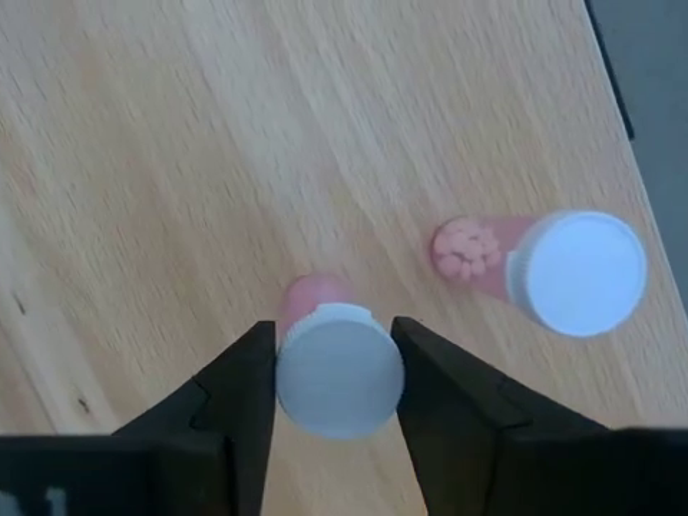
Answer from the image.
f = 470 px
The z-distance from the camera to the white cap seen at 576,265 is 3.7 inches.
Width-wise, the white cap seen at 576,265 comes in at 1.1 inches.
